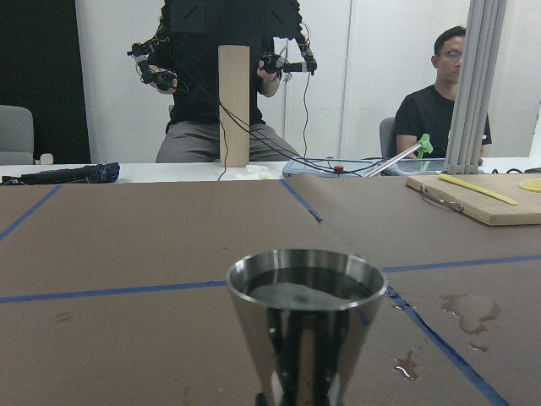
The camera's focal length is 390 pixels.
<question>Check: the surface at column 95, row 117 nearer than 4000 mm to camera? Reply YES or NO.</question>
<answer>YES.</answer>
<question>Check: the surface at column 450, row 318 nearer than 200 mm to camera? Reply YES or NO.</question>
<answer>NO.</answer>
<question>Check: the surface at column 467, row 314 nearer than 230 mm to camera? Reply YES or NO.</question>
<answer>NO.</answer>
<question>Check: the surface at column 39, row 91 nearer than 4000 mm to camera? Reply YES or NO.</question>
<answer>YES.</answer>
<question>Check: the surface at column 418, row 225 nearer than 900 mm to camera? Reply YES or NO.</question>
<answer>YES.</answer>
<question>Check: the surface at column 152, row 218 nearer than 300 mm to camera? Reply YES or NO.</question>
<answer>NO.</answer>
<question>please estimate depth for the surface at column 432, row 266</question>
<answer>428 mm.</answer>
